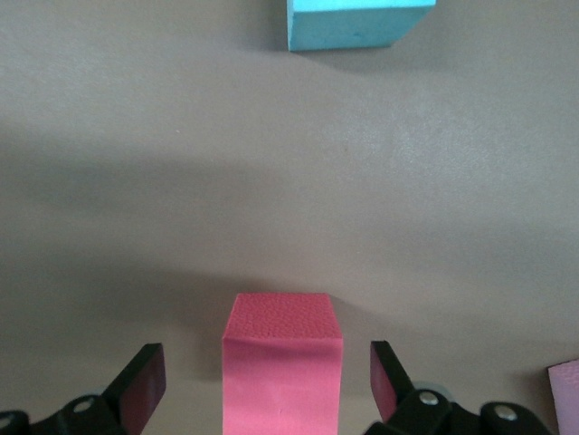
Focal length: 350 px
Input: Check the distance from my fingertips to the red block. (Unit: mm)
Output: roughly 11mm
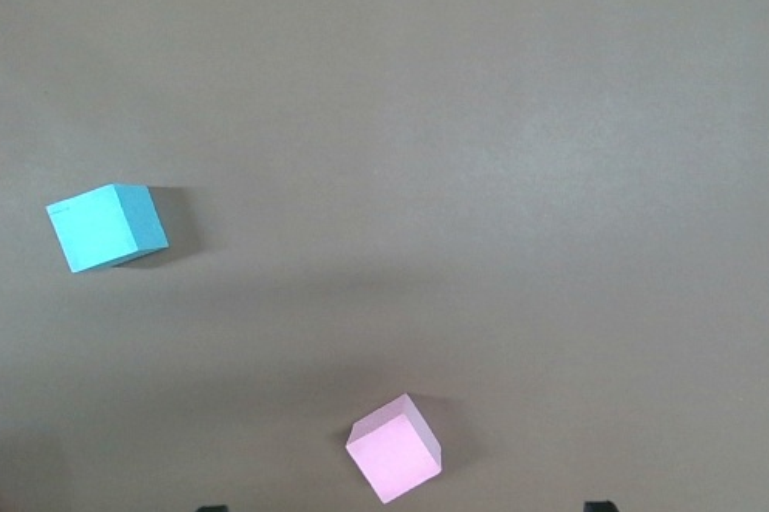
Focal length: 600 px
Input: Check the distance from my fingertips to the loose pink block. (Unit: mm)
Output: roughly 351mm
